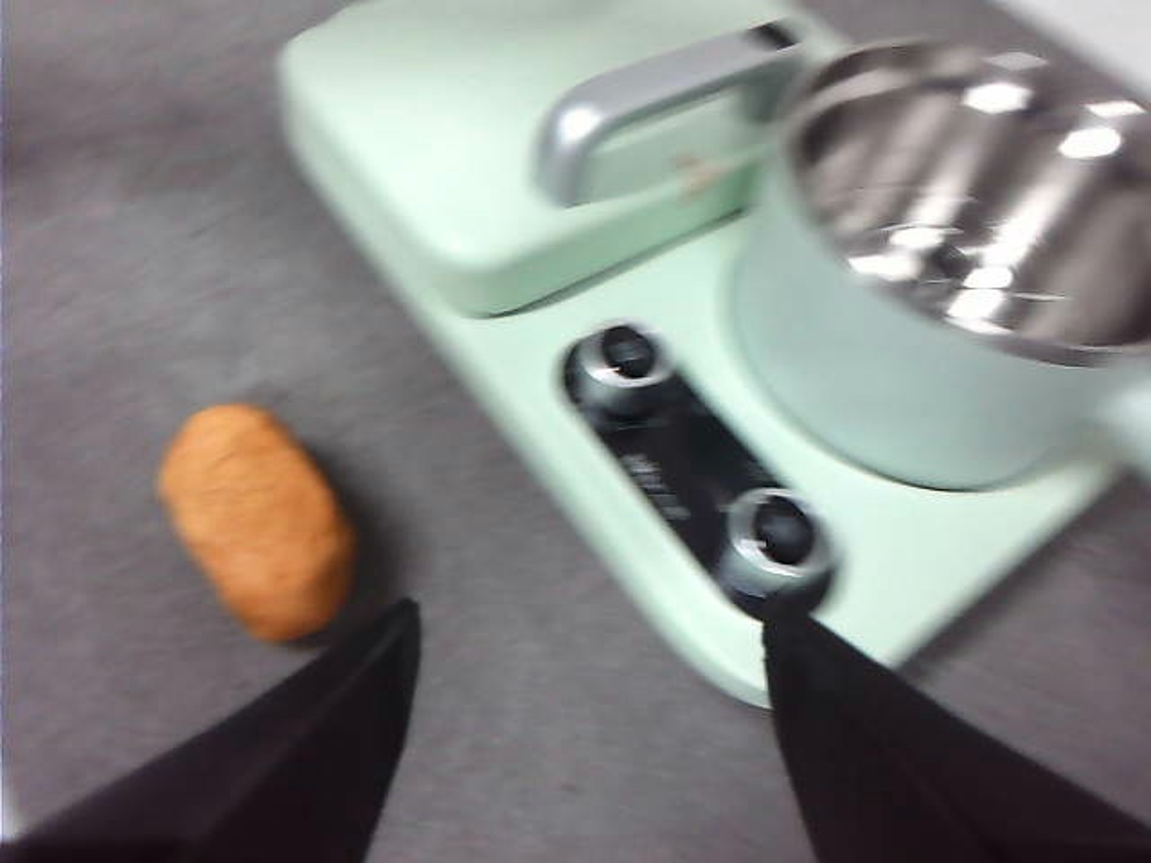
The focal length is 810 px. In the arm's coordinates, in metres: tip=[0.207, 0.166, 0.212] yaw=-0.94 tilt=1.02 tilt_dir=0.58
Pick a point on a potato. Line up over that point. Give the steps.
Potato: pixel (258, 518)
Where the gripper would land: (532, 856)
Offset right in the picture ≈ -0.103 m
Offset up in the picture ≈ 0.094 m
Picture right, in the arm's axes = (cos(yaw), sin(yaw)) = (cos(-0.94), sin(-0.94)) = (0.590, -0.808)
Picture up, in the arm's axes = (-sin(yaw), cos(yaw)) = (0.808, 0.590)
Move = offset right * picture right + offset up * picture up = -0.103 * (0.590, -0.808) + 0.094 * (0.808, 0.590) = (0.015, 0.139) m
New position = tip + move = (0.207, 0.166) + (0.015, 0.139) = (0.222, 0.305) m
Length of the move = sqrt(0.015^2 + 0.139^2) = 0.140 m
Already lined up (within 0.02 m)? 0.140 >= 0.02, so no
